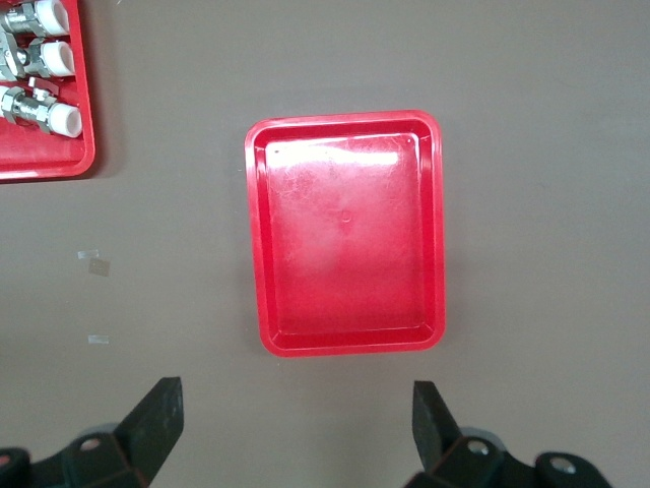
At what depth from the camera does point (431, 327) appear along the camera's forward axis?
564 mm

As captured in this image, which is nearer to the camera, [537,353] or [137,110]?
[137,110]

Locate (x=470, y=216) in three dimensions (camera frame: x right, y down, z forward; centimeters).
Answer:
(20.5, -4.2, 56.1)

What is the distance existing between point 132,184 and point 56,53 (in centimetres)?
18.3

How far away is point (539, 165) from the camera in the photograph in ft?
1.808

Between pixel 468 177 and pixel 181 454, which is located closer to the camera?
pixel 468 177

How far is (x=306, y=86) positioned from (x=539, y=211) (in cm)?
37.5

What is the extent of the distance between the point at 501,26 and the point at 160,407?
0.605 metres

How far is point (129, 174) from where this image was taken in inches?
22.09

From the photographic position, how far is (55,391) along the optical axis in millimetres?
604

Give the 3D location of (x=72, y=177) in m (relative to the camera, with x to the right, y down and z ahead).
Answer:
(-0.368, -0.098, 0.563)

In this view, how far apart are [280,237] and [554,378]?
0.463 m

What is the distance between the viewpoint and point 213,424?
1.992 ft

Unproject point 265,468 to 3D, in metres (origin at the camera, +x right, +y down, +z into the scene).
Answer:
(-0.098, 0.351, 0.615)

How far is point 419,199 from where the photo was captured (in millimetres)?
558

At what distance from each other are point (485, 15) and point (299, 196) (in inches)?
13.88

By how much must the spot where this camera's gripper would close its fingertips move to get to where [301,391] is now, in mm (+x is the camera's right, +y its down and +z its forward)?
(-29, 163, 435)

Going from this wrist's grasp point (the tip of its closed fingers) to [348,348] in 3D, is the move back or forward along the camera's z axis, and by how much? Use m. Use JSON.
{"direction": "forward", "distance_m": 0.393}

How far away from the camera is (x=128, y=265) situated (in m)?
0.578

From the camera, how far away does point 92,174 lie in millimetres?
562

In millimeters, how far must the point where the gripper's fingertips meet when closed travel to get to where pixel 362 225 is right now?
415

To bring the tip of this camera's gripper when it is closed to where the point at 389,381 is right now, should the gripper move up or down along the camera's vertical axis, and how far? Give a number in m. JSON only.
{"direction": "down", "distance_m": 0.146}

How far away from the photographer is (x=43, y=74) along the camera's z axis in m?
0.508

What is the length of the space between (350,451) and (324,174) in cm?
42.7

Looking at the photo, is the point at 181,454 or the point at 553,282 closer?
the point at 553,282
